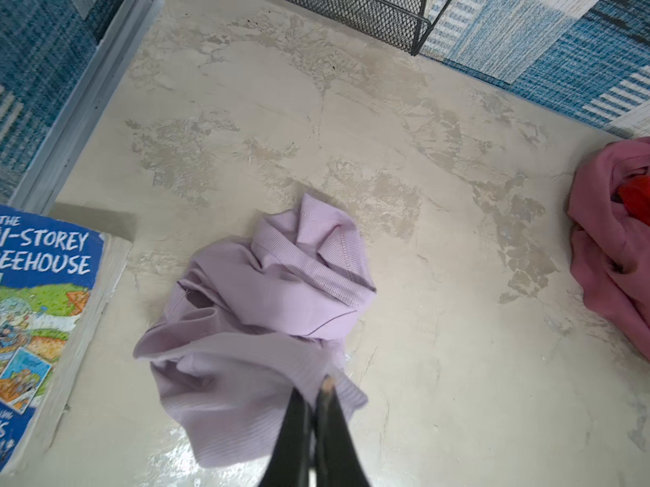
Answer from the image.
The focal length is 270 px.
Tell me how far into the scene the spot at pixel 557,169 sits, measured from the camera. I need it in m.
0.468 metres
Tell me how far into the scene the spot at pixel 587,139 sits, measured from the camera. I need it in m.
0.499 metres
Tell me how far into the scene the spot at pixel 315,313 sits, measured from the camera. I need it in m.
0.278 metres
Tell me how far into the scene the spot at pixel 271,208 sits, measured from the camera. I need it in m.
0.345 metres
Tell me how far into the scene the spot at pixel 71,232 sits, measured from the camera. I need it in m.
0.259 metres
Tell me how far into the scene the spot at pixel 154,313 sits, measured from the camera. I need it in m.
0.292 metres
